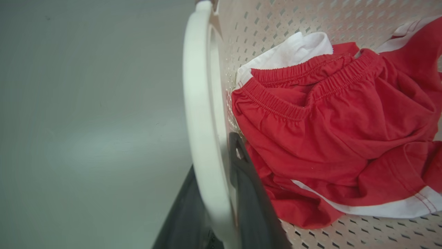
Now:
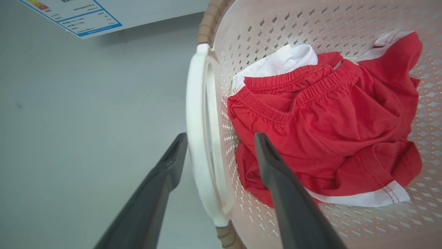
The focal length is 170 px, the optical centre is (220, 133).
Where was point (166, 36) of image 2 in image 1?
out of view
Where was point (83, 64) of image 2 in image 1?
out of view
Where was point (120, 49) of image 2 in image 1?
out of view
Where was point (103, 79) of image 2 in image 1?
out of view
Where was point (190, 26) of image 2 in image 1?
out of view
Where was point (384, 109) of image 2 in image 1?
moved
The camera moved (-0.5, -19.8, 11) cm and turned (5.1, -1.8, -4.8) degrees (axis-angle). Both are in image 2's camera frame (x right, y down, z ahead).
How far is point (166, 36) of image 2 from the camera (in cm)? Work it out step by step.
In image 1: out of view, so can't triangulate
Depth by eye ≈ 27.8 cm
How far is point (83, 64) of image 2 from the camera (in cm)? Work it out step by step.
In image 1: out of view, so can't triangulate
Depth by eye ≈ 27.6 cm
